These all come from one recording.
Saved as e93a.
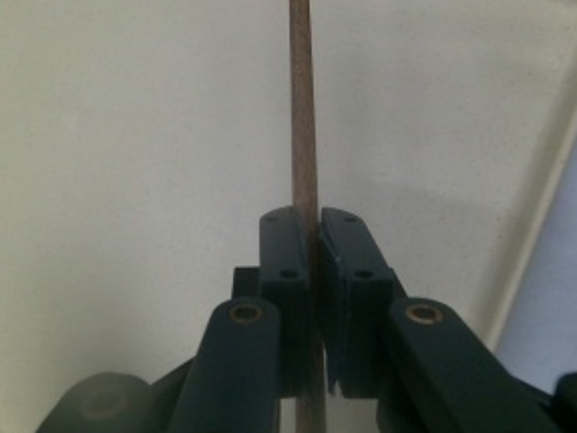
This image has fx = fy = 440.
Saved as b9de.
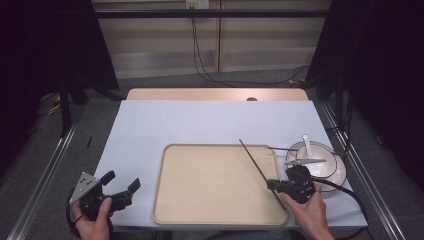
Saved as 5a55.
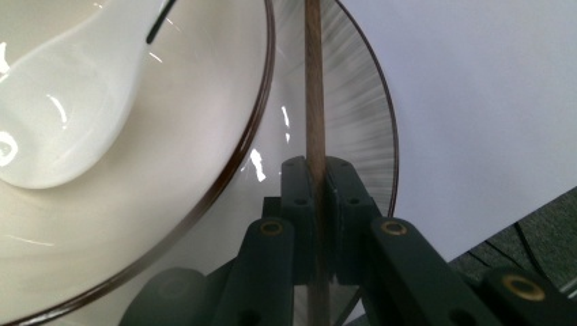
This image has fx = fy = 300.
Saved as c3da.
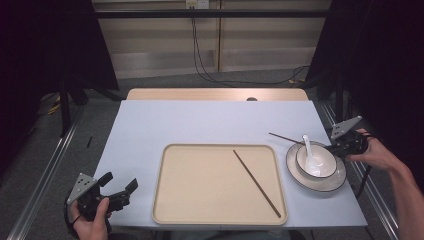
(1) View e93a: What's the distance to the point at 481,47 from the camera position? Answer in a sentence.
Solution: That's 15.3 cm.
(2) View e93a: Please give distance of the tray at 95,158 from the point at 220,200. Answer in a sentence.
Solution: They're about 6.6 cm apart.
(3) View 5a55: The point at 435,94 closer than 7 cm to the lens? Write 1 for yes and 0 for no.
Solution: 0
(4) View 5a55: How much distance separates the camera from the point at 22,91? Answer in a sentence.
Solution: Its depth is about 9.3 cm.
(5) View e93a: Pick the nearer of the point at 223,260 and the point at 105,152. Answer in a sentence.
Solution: The point at 223,260 is closer.
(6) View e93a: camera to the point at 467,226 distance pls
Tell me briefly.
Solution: Close to 13.5 cm.
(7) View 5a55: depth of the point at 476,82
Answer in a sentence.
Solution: It's 14.7 cm away.
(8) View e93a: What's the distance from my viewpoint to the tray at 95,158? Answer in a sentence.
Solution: I'd say 18.5 cm.
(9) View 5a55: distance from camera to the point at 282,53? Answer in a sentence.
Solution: I'd say 12.3 cm.
